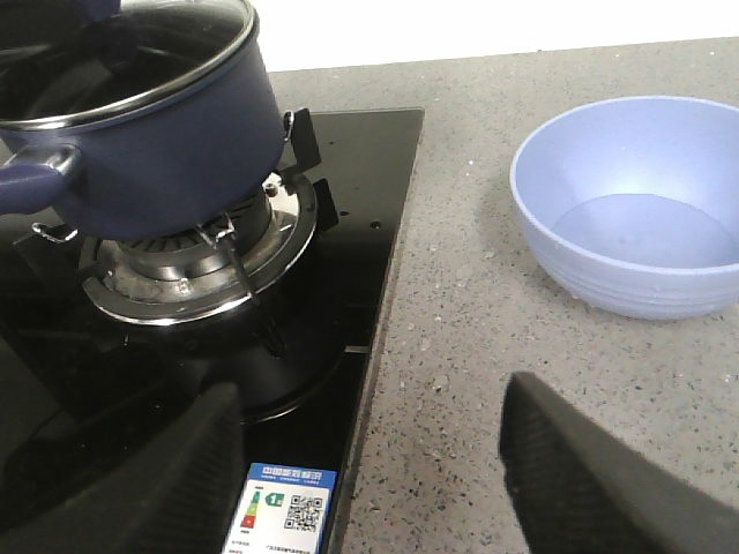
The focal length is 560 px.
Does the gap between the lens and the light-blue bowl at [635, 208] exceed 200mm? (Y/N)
Y
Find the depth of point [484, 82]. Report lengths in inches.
21.1in
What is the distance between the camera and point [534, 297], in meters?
0.344m
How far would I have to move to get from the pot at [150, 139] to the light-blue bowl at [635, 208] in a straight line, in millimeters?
299mm
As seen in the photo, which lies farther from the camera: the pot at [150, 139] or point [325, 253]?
Point [325, 253]
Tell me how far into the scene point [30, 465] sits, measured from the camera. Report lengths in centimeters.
31.0cm
